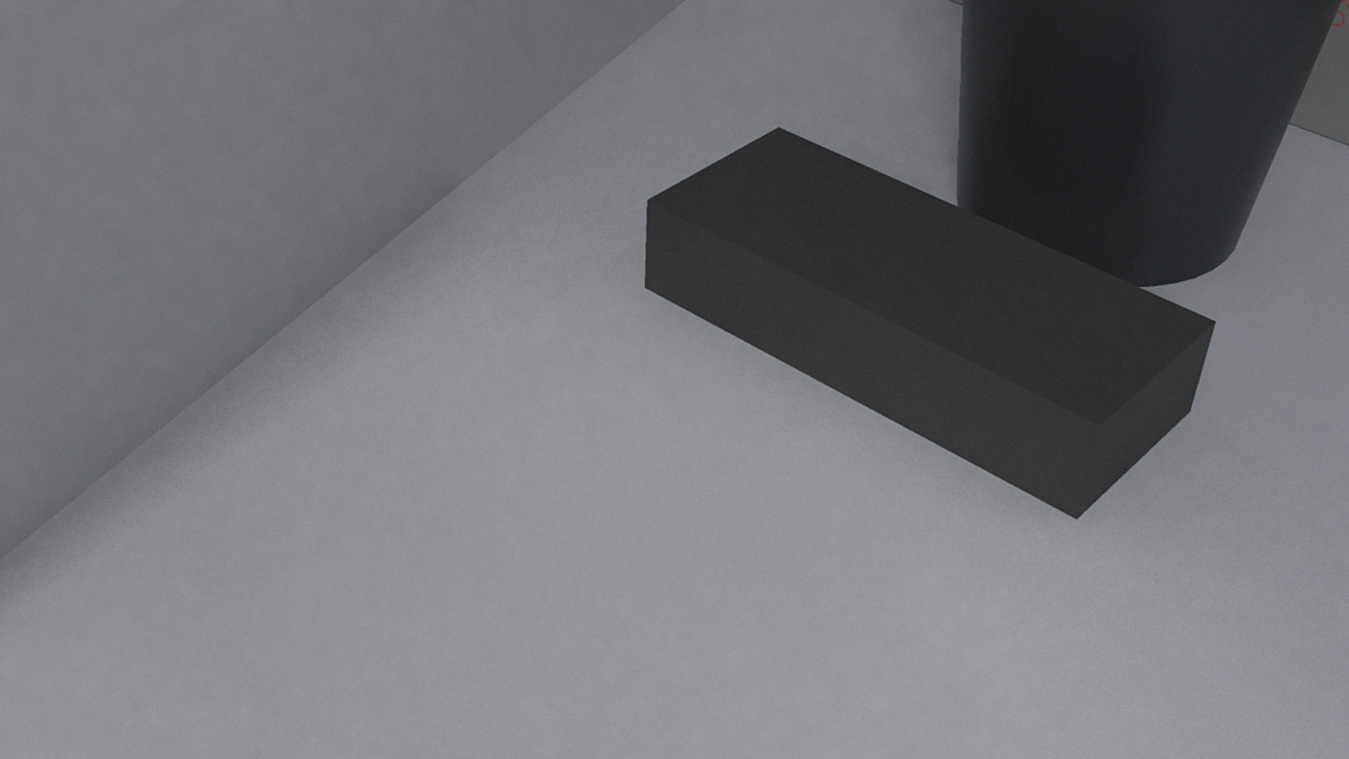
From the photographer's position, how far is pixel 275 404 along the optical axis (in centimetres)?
28.0

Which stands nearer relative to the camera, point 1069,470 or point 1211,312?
point 1069,470

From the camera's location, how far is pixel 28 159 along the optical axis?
0.752 ft

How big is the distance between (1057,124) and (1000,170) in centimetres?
1.9

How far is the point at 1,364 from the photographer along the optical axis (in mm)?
236

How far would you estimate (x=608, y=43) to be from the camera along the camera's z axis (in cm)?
38.1

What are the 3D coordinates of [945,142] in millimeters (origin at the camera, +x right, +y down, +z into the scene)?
(59, -52, 360)

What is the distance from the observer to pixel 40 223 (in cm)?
23.5

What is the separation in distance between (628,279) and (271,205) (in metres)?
0.068

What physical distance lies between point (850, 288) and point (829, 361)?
1.4 cm

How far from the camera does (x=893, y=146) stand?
0.358m

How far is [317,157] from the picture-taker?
29.1 cm

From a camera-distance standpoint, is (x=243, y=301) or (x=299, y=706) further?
(x=243, y=301)

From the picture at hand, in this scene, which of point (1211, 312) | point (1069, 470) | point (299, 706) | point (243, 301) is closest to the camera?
point (299, 706)

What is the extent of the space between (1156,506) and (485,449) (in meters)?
0.110

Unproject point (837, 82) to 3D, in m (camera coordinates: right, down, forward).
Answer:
(0.038, -0.068, 0.380)

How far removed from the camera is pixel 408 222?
1.067 feet

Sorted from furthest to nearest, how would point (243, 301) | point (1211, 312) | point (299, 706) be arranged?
point (1211, 312) > point (243, 301) > point (299, 706)

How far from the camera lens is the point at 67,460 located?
0.839ft

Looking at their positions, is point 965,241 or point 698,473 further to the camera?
point 965,241

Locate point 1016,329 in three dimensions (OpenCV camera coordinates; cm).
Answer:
(5.6, -0.8, 27.2)

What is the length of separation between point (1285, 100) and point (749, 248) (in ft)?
0.332

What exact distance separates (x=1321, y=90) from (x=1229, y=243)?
6.5cm
